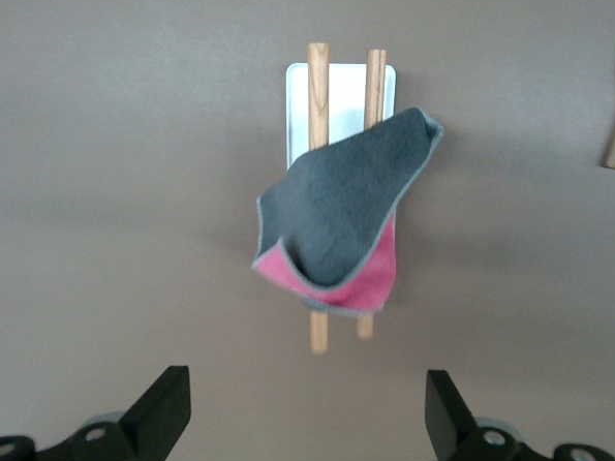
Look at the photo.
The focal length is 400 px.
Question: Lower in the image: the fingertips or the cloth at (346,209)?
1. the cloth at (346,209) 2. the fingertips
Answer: 2. the fingertips

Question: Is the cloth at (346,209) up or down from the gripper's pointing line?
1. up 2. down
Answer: 1. up

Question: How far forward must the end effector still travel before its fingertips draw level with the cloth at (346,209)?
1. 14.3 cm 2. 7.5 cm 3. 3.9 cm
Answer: 1. 14.3 cm

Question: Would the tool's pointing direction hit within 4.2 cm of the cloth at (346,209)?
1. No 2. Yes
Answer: 1. No

